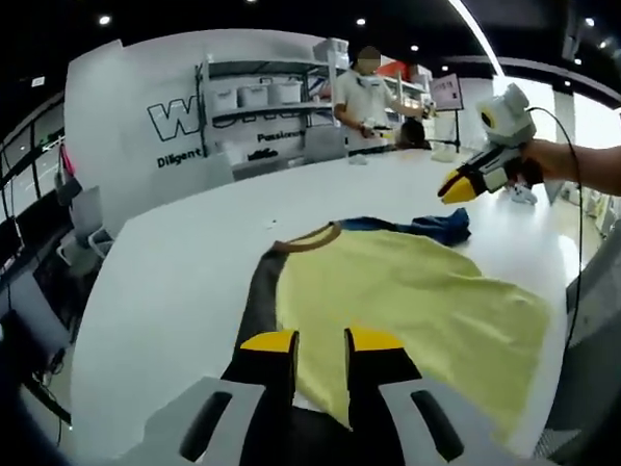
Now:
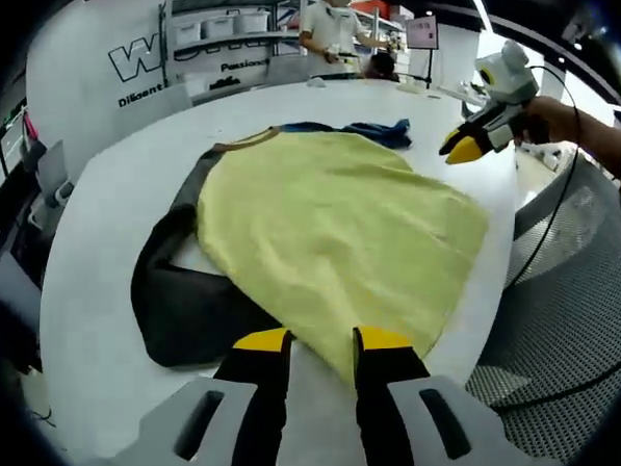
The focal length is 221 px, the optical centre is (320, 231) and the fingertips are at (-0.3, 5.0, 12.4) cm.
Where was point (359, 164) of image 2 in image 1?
[433, 274]
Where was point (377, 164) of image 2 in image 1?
[450, 273]
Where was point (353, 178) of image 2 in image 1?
[430, 292]
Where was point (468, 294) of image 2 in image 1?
[533, 391]
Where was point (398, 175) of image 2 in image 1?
[470, 282]
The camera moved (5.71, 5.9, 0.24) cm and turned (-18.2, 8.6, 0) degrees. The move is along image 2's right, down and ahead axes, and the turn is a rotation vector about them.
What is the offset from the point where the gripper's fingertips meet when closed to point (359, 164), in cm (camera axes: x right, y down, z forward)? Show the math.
In image 1: (433, 274)
Lens distortion: too large to triangulate
Depth ≈ 29.5 cm
Right of the camera ≈ 5.4 cm
Down from the camera ≈ -9.3 cm
From the fingertips = (right, down, depth) − fingertips = (5.4, -9.3, 29.5) − (-0.3, 5.0, 12.4) = (5.7, -14.3, 17.1) cm
If I closed now, would that point be between the fingertips? no
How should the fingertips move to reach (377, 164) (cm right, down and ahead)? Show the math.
In image 1: (450, 273)
Lens distortion: too large to triangulate
Depth ≈ 29.0 cm
Right of the camera ≈ 7.9 cm
Down from the camera ≈ -9.2 cm
From the fingertips = (right, down, depth) − fingertips = (7.9, -9.2, 29.0) − (-0.3, 5.0, 12.4) = (8.2, -14.2, 16.6) cm
If I closed now, would that point be between the fingertips? no
